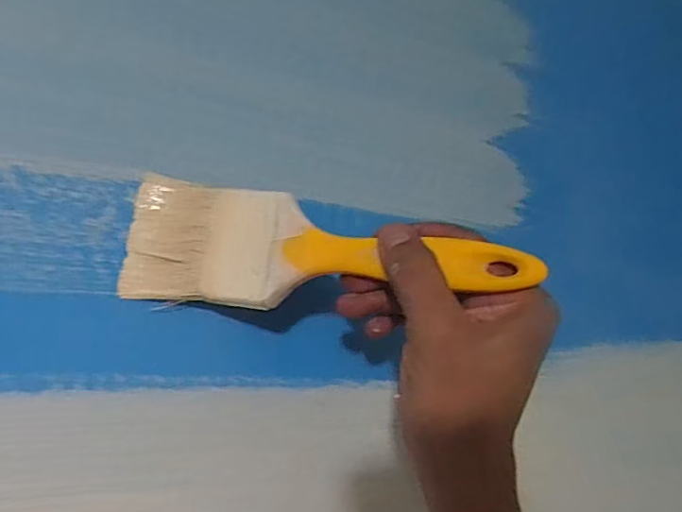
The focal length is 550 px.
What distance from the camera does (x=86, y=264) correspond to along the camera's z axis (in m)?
0.282

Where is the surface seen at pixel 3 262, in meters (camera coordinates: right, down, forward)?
(-0.164, 0.003, 0.266)

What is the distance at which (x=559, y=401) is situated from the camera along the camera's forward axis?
2.949ft

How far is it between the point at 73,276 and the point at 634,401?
2.601 ft

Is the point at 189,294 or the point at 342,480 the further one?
the point at 342,480

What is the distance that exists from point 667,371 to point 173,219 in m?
0.715

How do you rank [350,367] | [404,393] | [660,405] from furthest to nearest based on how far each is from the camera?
[660,405] → [350,367] → [404,393]

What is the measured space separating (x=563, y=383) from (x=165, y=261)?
30.95 inches

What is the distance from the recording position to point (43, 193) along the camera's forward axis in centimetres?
27.4

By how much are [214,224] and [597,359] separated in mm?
748

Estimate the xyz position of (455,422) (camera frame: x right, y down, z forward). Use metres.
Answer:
(0.049, 0.072, 0.236)

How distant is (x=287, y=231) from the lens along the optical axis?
11.02 inches

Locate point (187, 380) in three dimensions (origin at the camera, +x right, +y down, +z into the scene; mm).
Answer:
(-86, 70, 306)

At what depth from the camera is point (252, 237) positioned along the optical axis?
0.931 ft

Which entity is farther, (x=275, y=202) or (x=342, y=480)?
(x=342, y=480)

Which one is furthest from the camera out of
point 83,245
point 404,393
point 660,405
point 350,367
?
point 660,405

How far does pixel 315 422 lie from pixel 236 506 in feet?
0.229

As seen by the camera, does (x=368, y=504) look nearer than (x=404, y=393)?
No

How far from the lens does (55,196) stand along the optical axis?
276 millimetres

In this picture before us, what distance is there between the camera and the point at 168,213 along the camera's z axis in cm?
29.4

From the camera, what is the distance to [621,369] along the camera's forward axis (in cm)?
80.2

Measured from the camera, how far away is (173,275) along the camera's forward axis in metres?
0.289

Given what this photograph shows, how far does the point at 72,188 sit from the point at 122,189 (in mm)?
24
